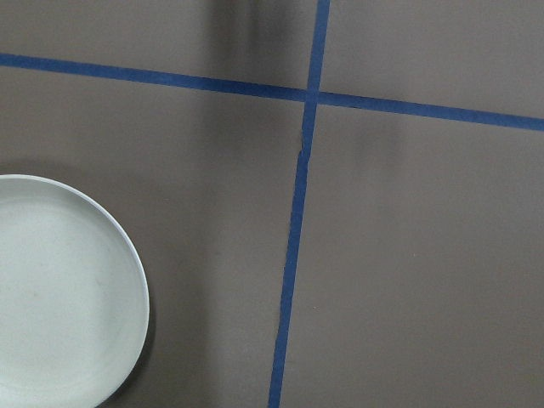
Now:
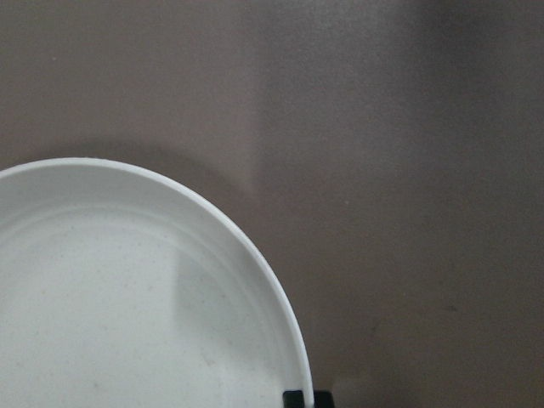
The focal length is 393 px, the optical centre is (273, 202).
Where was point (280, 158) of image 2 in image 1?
[129, 170]
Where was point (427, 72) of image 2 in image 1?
[208, 127]
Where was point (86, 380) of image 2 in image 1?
[17, 292]
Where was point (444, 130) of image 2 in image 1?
[217, 159]
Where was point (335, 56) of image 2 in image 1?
[159, 115]
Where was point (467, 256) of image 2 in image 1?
[227, 224]
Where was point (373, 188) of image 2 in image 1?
[179, 188]
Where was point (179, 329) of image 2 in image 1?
[71, 263]
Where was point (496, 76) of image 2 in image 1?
[243, 132]
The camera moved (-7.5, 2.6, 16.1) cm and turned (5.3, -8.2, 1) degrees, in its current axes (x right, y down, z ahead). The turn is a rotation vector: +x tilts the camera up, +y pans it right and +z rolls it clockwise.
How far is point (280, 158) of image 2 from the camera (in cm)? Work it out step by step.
Same point in image 1: (129, 170)
Lens distortion: small
Without the rotation = (129, 170) rotated by (-5.3, 8.2, -1) degrees = (190, 209)
Parallax in x = 190 - 280 = -90 px
Pixels from centre = 190 - 273 = -83 px
Depth = (focal length × move right - pixels from centre × move ahead) / parallax = (393 × (-7.5) - (-83) × 16.1) / (-90) = (-2947.5 - (-1336.3)) / (-90) = -1611.2 / (-90) = 17.9 cm
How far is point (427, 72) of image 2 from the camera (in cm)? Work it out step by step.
Same point in image 1: (208, 127)
Lens distortion: small
Without the rotation = (208, 127) rotated by (-5.3, 8.2, -1) degrees = (264, 166)
Parallax in x = 264 - 427 = -163 px
Pixels from centre = 264 - 273 = -9 px
Depth = (focal length × move right - pixels from centre × move ahead) / parallax = (393 × (-7.5) - (-9) × 16.1) / (-163) = (-2947.5 - (-144.9)) / (-163) = -2802.6 / (-163) = 17.2 cm
